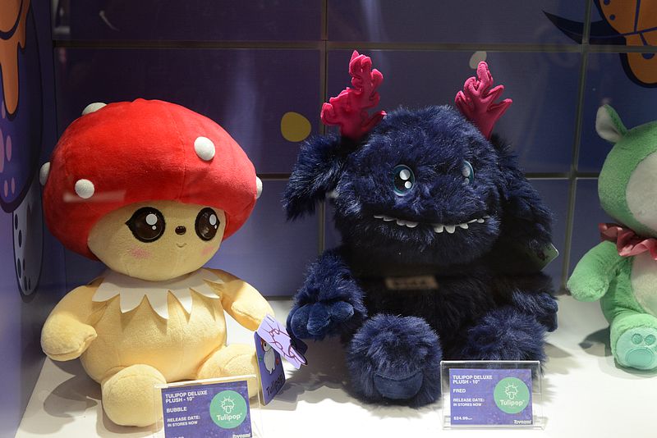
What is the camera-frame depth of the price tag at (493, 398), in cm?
75.1
